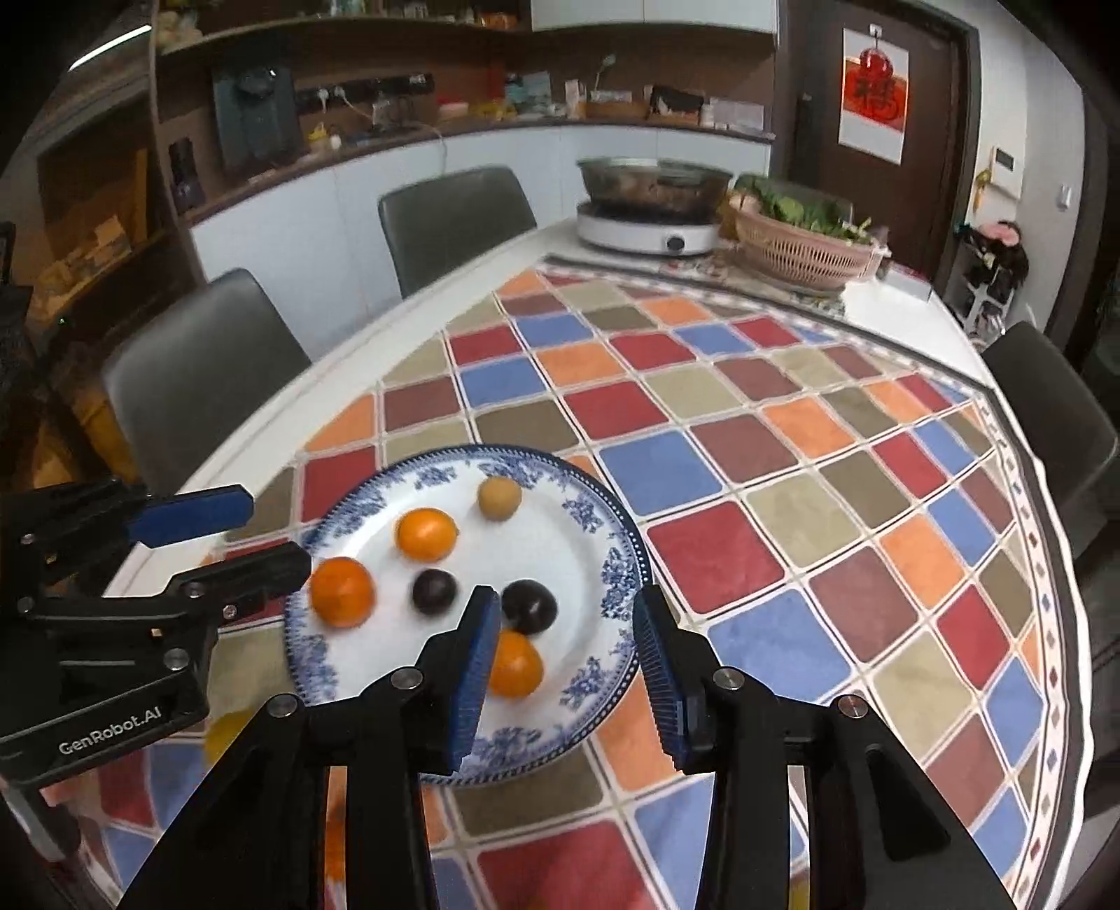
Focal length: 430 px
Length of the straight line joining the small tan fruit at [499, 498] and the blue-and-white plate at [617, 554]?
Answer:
7.8 centimetres
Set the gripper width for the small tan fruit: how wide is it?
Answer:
2.7 centimetres
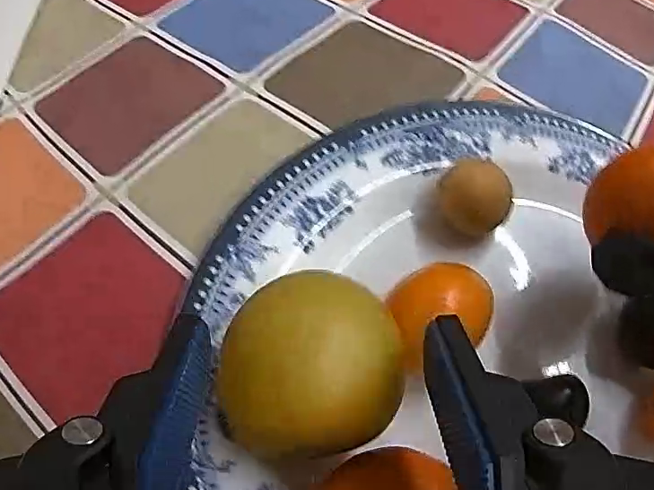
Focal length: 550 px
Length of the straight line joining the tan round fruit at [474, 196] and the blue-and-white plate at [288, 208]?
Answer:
6.3 centimetres
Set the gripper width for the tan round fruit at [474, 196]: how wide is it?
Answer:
2.6 centimetres
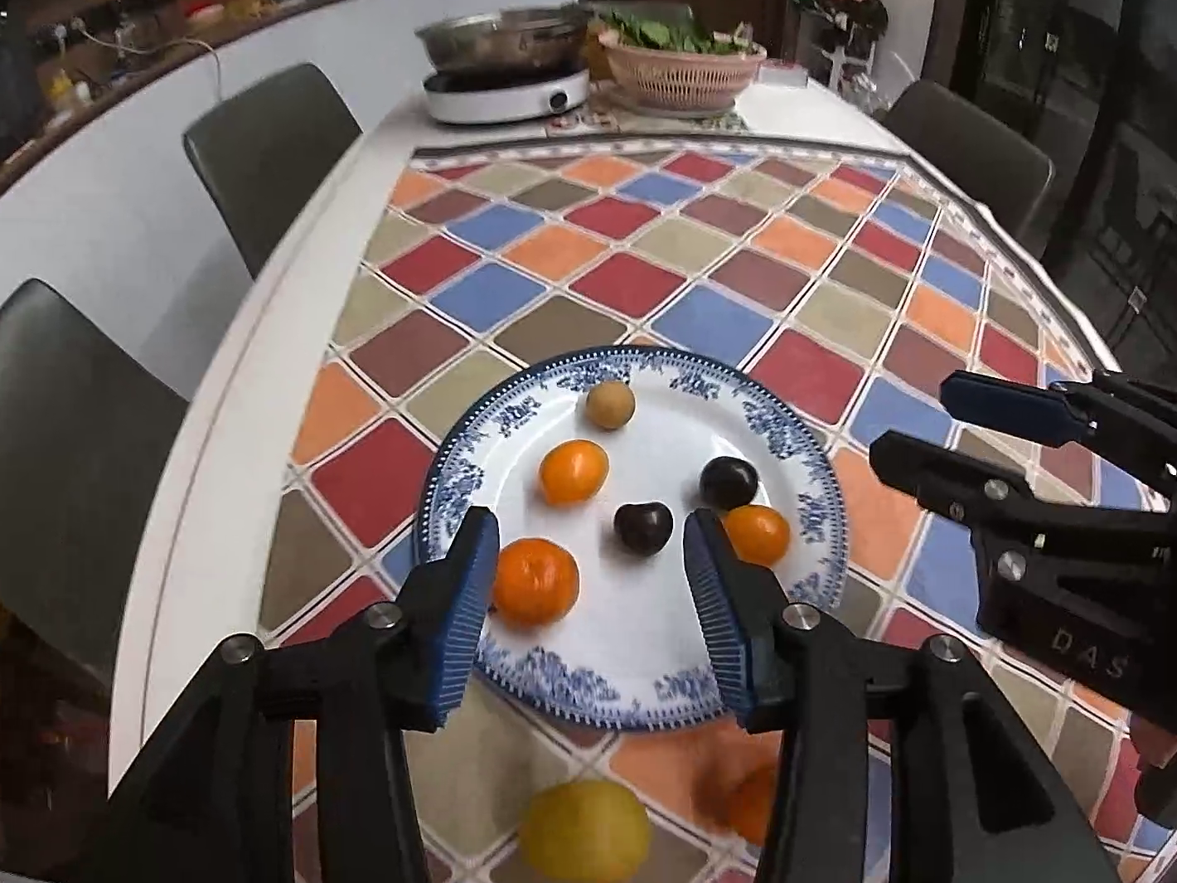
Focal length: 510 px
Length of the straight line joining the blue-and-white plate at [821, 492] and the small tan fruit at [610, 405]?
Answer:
12.5 centimetres
